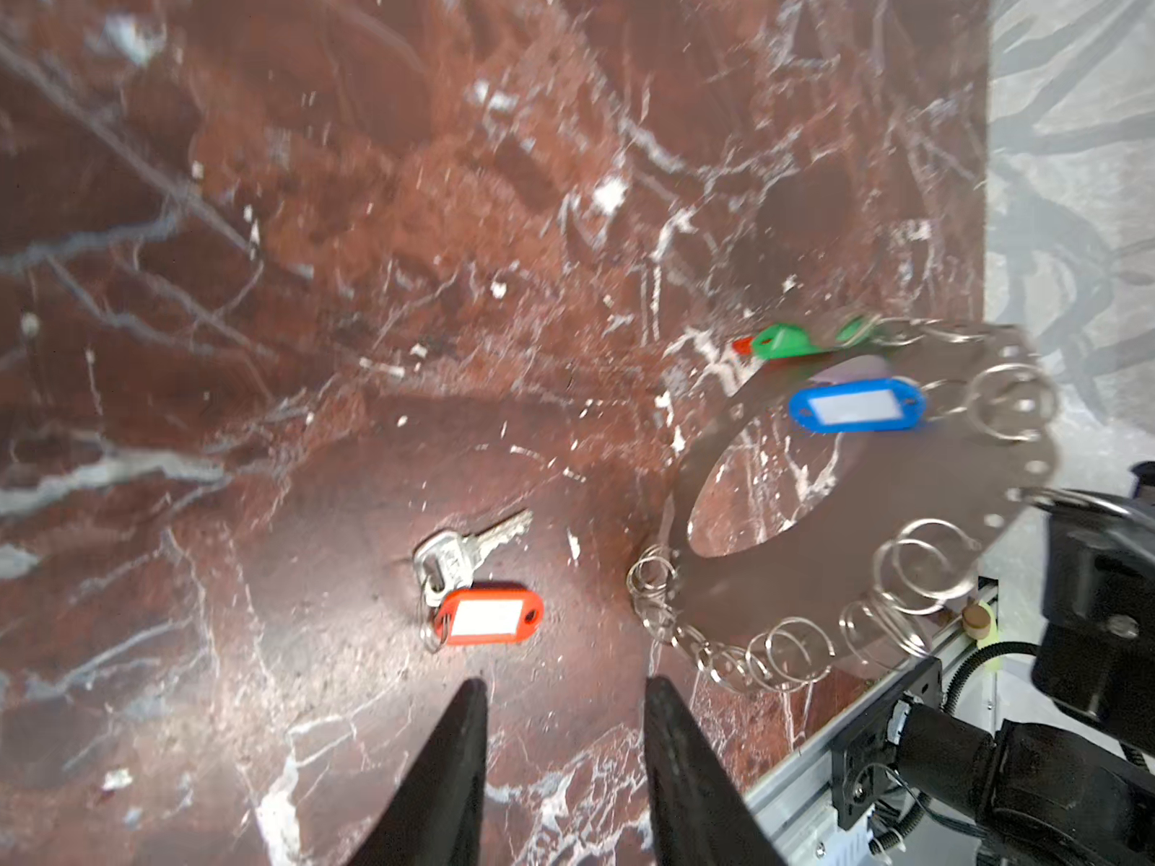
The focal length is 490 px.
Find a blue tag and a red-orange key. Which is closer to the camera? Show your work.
Blue tag: pixel (878, 404), depth ≈ 17.5 cm
Red-orange key: pixel (478, 615), depth ≈ 19.8 cm
Compare the depths: 17.5 < 19.8
Answer: blue tag
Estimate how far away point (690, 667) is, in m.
0.282
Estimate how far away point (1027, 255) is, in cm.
57.4
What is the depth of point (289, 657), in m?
0.163
